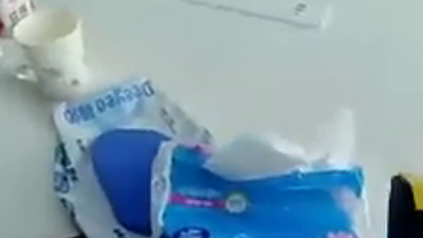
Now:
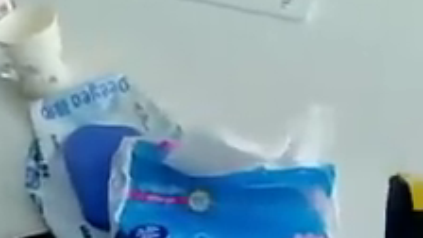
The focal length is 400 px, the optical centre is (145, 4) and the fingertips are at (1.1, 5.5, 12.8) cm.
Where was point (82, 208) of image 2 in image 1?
[114, 212]
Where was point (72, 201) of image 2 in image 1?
[104, 205]
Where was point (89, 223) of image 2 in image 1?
[124, 227]
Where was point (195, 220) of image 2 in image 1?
[234, 221]
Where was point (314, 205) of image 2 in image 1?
[342, 205]
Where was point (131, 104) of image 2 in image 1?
[156, 109]
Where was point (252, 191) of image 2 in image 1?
[286, 193]
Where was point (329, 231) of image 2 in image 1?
[357, 229]
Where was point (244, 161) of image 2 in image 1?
[283, 165]
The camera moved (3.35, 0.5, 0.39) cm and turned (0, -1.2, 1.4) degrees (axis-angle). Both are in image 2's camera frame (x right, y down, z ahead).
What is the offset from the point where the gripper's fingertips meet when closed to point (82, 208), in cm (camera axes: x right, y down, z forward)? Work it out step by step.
Match in image 1: (114, 212)
Lens distortion: too large to triangulate
Depth by eye ≈ 26.4 cm
Right of the camera ≈ -4.7 cm
Down from the camera ≈ 15.1 cm
Offset = (right, down, depth) - fingertips = (-4.7, 15.1, 26.4) - (1.1, 5.5, 12.8) = (-5.8, 9.6, 13.6) cm
Between the fingers? no
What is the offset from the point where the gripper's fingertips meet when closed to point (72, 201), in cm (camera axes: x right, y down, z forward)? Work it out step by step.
Match in image 1: (104, 205)
Lens distortion: too large to triangulate
Depth by eye ≈ 27.3 cm
Right of the camera ≈ -5.5 cm
Down from the camera ≈ 15.0 cm
Offset = (right, down, depth) - fingertips = (-5.5, 15.0, 27.3) - (1.1, 5.5, 12.8) = (-6.6, 9.5, 14.5) cm
Between the fingers? no
